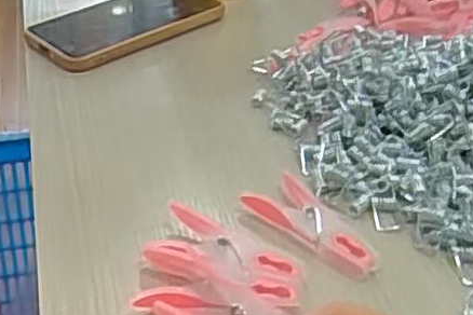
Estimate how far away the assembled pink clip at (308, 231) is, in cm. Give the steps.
Edge pixels: (243, 193), (374, 270)
Actual size ~ 8.0 cm
Size in the image = sqrt((374 - 243)**2 + (270 - 193)**2) = 152 px
Focal length ~ 720 px
Distance from the camera = focal length * actual size / size in the image = 720 * 8.0 / 152 = 37.9 cm
